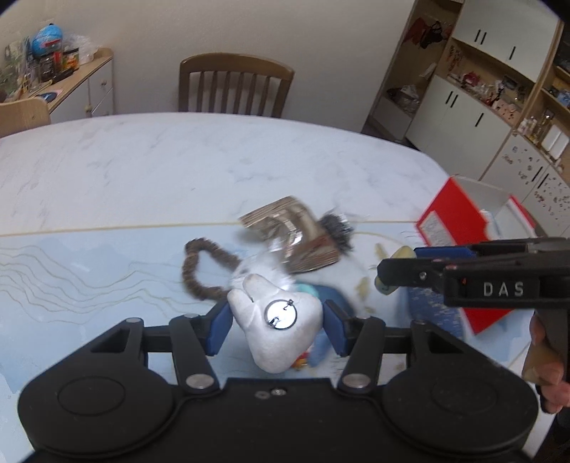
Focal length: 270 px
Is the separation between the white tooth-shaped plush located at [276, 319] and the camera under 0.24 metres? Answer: Yes
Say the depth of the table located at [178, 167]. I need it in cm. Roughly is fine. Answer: 33
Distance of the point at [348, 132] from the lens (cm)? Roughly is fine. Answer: 54
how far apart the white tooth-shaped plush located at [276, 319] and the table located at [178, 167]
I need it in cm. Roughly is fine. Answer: 28
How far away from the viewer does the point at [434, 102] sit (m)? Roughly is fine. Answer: 1.80
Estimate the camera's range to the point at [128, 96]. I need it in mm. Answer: 798
